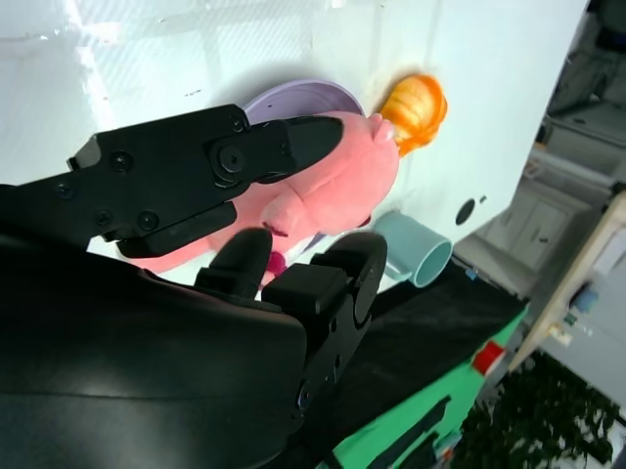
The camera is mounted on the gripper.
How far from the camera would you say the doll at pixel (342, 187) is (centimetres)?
about 30.5 centimetres
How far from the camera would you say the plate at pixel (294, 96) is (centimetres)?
about 33.6 centimetres
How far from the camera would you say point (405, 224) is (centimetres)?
about 54.3 centimetres
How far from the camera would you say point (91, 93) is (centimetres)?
about 25.2 centimetres
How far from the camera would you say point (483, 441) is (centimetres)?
about 323.8 centimetres
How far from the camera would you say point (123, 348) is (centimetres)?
about 5.7 centimetres
